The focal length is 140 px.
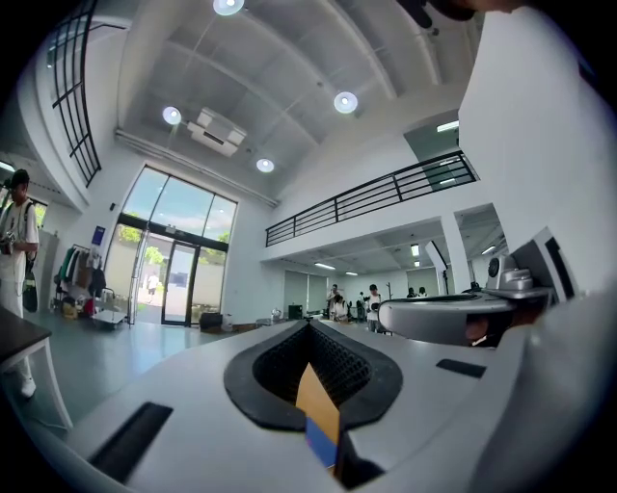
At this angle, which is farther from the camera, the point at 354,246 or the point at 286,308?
the point at 286,308

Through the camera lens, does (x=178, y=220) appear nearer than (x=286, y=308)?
Yes

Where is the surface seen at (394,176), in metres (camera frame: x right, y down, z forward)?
(1.726, -1.441, 2.431)

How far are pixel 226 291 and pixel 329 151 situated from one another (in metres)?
4.94

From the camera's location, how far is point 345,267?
582.7 centimetres

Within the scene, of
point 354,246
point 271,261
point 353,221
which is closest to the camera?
point 353,221

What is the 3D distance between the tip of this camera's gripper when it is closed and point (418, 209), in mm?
2766

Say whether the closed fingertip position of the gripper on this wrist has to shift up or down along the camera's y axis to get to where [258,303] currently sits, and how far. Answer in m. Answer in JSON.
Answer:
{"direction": "down", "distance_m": 1.634}

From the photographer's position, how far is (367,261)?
499.6 cm

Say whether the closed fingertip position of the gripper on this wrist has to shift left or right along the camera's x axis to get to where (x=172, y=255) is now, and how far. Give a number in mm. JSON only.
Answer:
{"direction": "left", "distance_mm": 3430}

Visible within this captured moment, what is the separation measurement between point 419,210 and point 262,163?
3.84 m

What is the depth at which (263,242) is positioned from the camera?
15.918 ft

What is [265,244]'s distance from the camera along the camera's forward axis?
4909mm

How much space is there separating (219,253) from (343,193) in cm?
375.2

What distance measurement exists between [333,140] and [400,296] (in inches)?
257.28

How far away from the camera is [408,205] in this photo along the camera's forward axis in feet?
7.08

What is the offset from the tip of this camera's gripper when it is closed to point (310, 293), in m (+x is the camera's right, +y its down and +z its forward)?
(0.172, 1.851, 6.111)

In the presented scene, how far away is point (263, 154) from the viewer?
4141mm

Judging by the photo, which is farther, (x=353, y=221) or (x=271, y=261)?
(x=271, y=261)

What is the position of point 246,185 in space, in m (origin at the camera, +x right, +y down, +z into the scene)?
(-2.054, -2.201, 4.511)

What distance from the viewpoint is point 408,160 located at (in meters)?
2.33

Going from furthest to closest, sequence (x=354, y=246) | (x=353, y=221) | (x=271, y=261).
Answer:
(x=271, y=261), (x=354, y=246), (x=353, y=221)

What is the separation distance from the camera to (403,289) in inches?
219.86

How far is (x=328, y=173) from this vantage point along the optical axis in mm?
3650

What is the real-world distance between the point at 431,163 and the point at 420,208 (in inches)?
42.60

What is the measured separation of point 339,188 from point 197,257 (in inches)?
162.92

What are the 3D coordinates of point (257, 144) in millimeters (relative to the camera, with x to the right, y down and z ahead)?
(-1504, -3243, 3796)
